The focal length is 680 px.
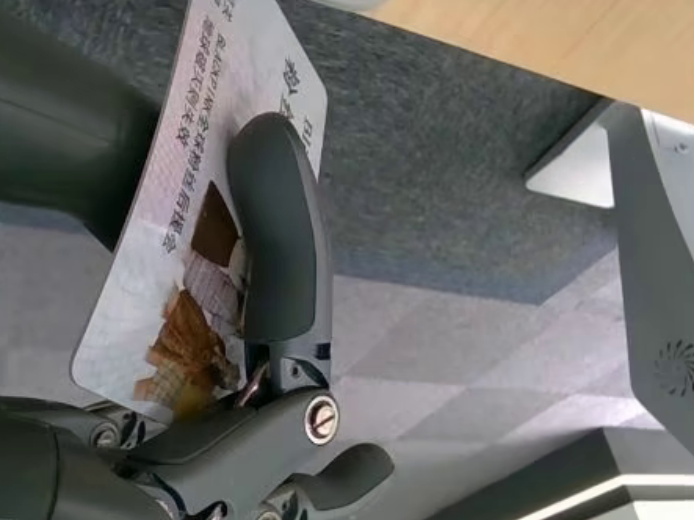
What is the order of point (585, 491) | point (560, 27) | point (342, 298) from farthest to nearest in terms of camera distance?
point (585, 491)
point (342, 298)
point (560, 27)

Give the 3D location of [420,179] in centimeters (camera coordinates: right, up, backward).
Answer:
(15.2, 17.1, -148.7)

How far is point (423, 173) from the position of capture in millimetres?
1470

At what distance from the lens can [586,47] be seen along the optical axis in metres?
0.236

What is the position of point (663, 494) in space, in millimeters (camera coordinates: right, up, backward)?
(1390, -1043, -3099)

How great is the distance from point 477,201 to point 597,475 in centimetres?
209.7

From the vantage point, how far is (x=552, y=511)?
330.7 cm

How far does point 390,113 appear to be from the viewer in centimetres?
131.2

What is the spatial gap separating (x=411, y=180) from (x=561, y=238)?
0.519 metres

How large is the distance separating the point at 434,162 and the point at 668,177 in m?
0.428

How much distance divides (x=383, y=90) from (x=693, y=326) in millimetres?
660

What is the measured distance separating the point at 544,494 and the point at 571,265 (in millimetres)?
1879

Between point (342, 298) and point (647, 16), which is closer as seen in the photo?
point (647, 16)

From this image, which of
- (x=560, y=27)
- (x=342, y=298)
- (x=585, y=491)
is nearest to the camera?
(x=560, y=27)

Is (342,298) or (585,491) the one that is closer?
(342,298)

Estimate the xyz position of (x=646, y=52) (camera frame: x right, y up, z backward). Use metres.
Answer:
(0.100, 0.070, -0.243)

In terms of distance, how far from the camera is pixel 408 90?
127.4 cm

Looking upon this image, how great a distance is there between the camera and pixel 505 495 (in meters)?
3.563

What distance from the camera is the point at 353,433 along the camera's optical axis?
266.6 centimetres

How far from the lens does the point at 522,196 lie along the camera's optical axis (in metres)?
1.609

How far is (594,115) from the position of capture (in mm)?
1415

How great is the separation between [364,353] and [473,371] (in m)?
0.475
